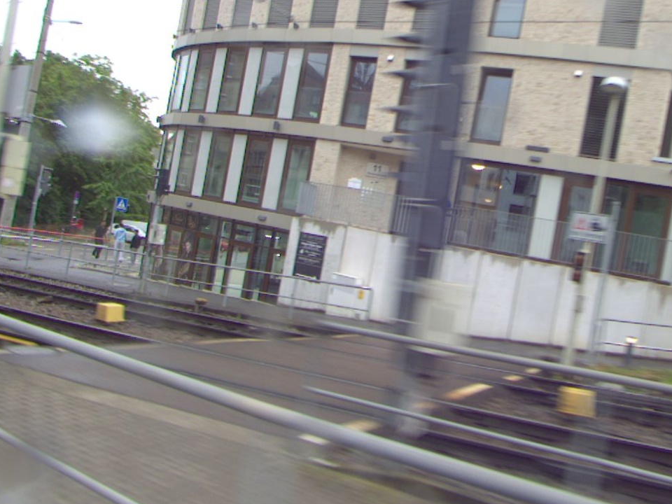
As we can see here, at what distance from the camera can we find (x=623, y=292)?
49.5 feet

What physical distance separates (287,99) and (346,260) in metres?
6.64

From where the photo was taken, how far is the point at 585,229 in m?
12.3

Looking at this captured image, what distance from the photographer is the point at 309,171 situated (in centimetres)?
2191

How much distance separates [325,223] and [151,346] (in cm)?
1152

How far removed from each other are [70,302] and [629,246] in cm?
1323

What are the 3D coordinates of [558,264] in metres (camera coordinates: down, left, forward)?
(0.32, -5.98, 17.95)

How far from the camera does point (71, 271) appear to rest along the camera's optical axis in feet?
79.8

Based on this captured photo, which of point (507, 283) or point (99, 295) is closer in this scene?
point (507, 283)

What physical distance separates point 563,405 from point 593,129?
10545 mm

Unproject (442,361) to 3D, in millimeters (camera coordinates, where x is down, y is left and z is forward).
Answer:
(734, -744, 4748)

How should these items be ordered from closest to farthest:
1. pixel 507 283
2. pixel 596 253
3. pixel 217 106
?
pixel 507 283
pixel 596 253
pixel 217 106

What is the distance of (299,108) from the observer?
22.2 metres

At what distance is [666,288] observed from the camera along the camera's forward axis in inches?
580

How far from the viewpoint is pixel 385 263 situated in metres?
18.0

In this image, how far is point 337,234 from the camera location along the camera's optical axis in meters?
18.9

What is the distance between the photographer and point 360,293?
18.0m

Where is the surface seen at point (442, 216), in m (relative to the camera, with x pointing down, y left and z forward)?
(-0.24, -0.76, 4.83)

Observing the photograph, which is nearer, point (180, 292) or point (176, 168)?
point (180, 292)

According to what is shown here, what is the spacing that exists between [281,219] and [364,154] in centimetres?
327

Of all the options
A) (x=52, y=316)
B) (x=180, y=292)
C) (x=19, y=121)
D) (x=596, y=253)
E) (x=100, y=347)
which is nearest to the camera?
(x=19, y=121)

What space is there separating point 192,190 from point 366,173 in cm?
703

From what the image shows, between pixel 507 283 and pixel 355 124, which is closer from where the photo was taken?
pixel 507 283
